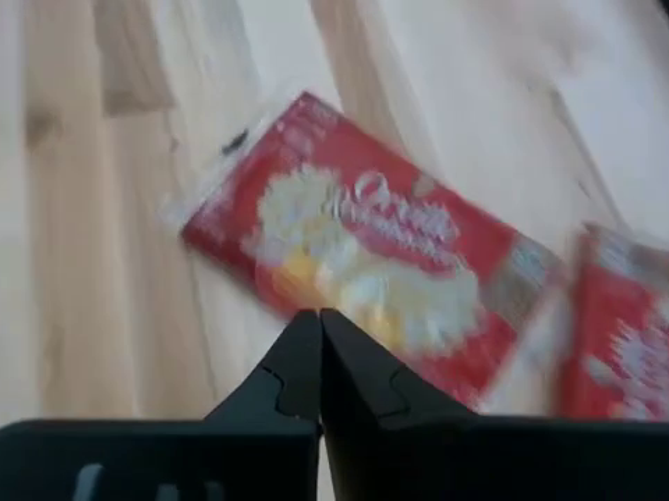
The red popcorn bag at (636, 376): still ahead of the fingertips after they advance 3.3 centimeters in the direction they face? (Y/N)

Y

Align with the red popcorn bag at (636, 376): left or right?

right

